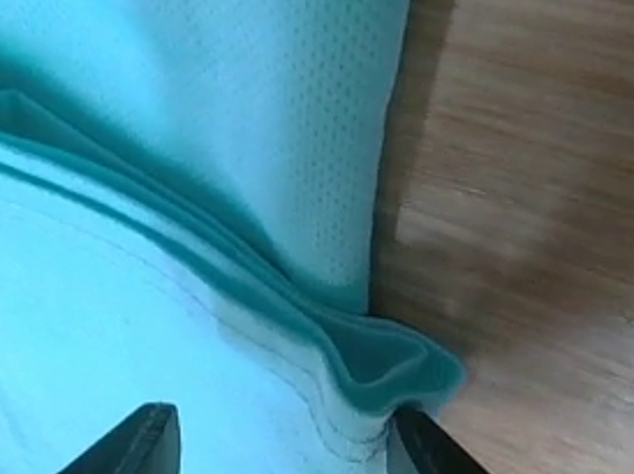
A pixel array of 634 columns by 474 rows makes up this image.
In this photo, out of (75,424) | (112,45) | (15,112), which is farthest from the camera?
(75,424)

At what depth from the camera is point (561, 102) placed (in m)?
0.111

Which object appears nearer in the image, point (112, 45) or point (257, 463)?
point (112, 45)

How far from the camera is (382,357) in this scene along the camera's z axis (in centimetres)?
14.6

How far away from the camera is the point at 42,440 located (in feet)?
0.742

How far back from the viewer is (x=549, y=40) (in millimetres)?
107

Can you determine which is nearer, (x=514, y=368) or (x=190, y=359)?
(x=514, y=368)

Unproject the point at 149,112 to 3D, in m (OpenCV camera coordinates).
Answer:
(-0.026, -0.019, 0.142)

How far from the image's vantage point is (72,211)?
15.3 centimetres

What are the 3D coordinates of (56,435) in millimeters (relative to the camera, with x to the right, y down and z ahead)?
(-64, 49, 219)

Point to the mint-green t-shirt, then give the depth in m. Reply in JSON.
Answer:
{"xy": [61, 38], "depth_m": 0.142}

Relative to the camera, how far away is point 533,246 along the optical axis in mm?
127

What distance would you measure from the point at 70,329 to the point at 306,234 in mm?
69

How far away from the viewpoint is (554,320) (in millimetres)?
133

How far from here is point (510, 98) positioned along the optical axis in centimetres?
11.4

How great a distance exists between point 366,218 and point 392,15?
34mm

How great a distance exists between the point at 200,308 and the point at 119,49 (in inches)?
1.76

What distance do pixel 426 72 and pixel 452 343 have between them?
0.049 m
